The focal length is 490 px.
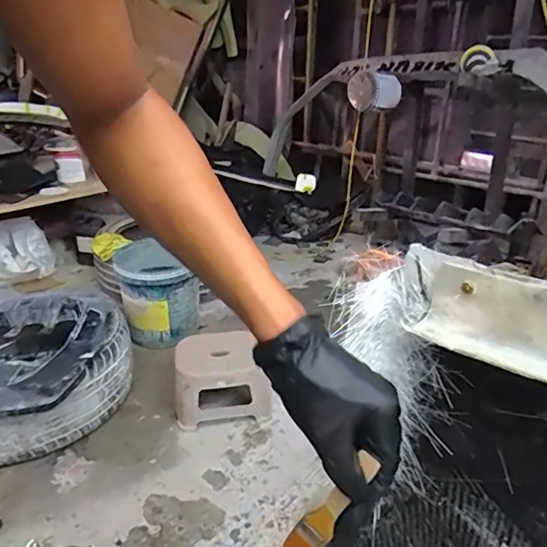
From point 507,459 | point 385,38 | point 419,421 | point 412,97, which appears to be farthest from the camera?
point 385,38

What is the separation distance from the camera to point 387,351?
0.460 metres

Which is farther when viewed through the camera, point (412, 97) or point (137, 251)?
point (412, 97)

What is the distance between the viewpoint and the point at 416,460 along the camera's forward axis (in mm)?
449

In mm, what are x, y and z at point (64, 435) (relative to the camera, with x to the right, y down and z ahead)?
(-541, 419, 1275)

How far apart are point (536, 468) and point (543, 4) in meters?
1.936

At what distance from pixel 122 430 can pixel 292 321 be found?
117.4cm

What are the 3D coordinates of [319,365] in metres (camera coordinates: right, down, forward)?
(0.033, 0.065, 0.349)

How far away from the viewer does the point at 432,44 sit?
2387 millimetres

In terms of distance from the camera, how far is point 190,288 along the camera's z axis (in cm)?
171.8

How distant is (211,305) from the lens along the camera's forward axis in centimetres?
192.2

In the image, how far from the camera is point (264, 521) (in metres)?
1.090

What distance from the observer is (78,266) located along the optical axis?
2.410 metres

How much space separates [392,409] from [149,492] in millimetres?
987

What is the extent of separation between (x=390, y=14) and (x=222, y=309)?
168.8 centimetres

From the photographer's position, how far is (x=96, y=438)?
4.386 ft

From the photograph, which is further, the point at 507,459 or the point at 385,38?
the point at 385,38

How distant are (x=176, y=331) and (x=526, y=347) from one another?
56.42 inches

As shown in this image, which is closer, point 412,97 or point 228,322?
point 228,322

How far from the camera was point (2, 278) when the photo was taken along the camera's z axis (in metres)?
2.116

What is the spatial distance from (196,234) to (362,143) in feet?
8.513

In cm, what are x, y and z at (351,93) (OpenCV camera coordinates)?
(32.4, -75.1, 205.8)

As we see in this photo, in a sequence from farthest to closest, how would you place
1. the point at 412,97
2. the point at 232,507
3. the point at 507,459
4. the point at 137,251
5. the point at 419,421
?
1. the point at 412,97
2. the point at 137,251
3. the point at 232,507
4. the point at 419,421
5. the point at 507,459
